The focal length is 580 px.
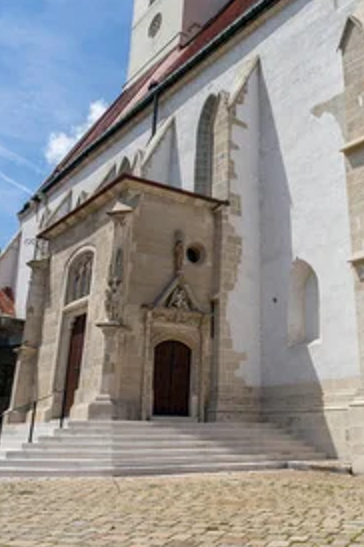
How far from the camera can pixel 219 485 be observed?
28.1ft

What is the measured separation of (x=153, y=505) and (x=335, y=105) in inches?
392

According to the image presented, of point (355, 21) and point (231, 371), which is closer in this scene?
point (355, 21)

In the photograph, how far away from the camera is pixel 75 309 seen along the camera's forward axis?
53.9 ft

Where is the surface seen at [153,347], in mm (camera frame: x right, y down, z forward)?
(-612, 1624, 13932)

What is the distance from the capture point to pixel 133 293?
45.7 ft

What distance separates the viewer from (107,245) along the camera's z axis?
1455 cm

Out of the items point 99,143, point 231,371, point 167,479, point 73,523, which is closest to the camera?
point 73,523

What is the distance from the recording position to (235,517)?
19.5 ft

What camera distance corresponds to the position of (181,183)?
19.0 metres

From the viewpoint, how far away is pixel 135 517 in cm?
606

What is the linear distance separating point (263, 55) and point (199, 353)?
869 centimetres

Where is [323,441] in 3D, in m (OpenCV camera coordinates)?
(3.00, 3.45, 12.53)

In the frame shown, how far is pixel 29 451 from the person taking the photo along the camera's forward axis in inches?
442

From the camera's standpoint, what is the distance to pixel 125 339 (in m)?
13.6

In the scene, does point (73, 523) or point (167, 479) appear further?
point (167, 479)

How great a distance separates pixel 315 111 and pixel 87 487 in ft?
32.2

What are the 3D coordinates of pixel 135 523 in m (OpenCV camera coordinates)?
(-0.39, 2.22, 5.75)

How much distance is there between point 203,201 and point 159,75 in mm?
12385

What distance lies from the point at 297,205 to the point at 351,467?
628 cm

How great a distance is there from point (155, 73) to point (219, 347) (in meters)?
17.0

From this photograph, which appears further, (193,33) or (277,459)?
(193,33)

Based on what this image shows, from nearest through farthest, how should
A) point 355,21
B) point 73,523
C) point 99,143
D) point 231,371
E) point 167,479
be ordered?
point 73,523
point 167,479
point 355,21
point 231,371
point 99,143
